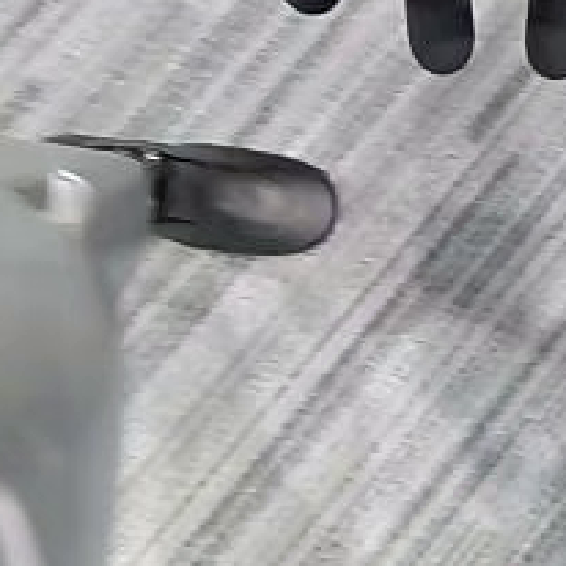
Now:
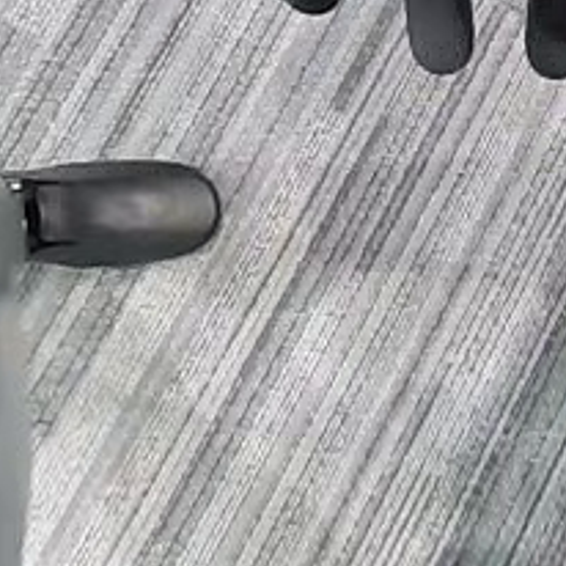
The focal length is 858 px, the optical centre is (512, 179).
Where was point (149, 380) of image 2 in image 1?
[231, 371]
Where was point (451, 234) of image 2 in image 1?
[557, 287]
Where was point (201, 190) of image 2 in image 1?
[322, 193]
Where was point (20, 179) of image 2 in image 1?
[156, 151]
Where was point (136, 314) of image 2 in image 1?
[233, 304]
